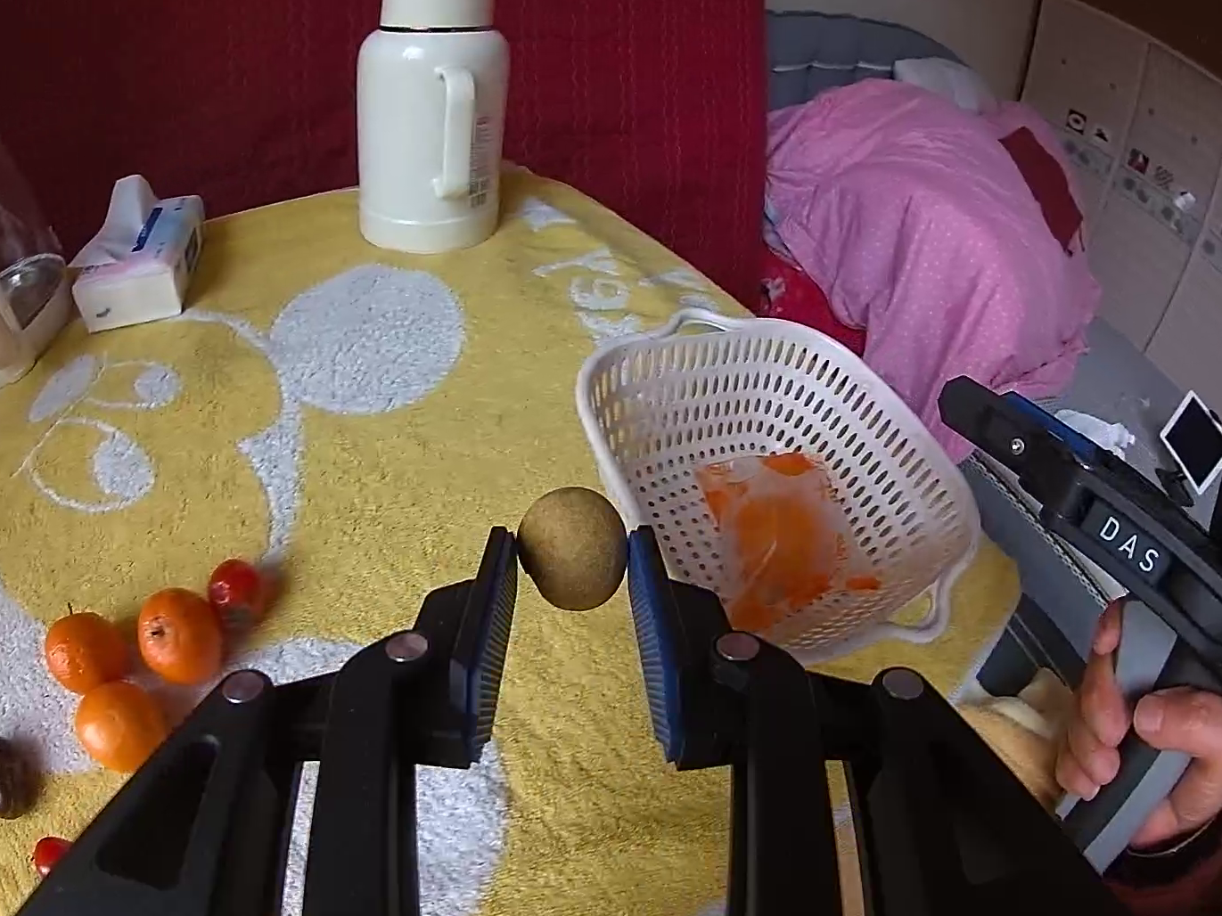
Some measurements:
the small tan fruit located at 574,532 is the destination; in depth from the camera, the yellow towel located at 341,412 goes closer
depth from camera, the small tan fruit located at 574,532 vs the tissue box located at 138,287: closer
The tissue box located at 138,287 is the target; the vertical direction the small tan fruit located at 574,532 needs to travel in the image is up.
